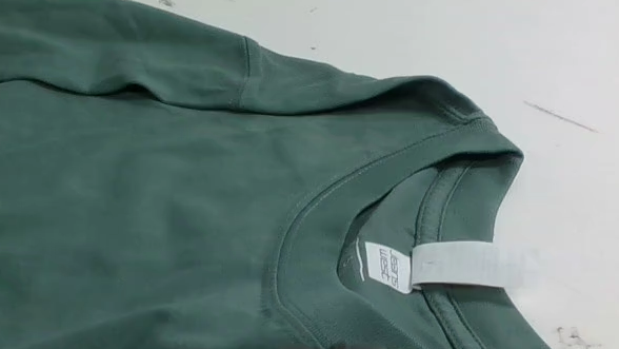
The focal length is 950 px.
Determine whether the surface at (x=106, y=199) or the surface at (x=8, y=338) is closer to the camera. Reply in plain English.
The surface at (x=8, y=338), it seems.
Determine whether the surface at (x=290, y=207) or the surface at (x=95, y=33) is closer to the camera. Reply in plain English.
The surface at (x=290, y=207), it seems.
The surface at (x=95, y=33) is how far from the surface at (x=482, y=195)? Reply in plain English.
Roughly 23.6 cm.
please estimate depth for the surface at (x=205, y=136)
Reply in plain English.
The camera is 45.1 cm from the surface at (x=205, y=136).
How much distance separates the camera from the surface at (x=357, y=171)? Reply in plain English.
The depth is 42.3 cm.
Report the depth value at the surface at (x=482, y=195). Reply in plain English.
40.2 cm.
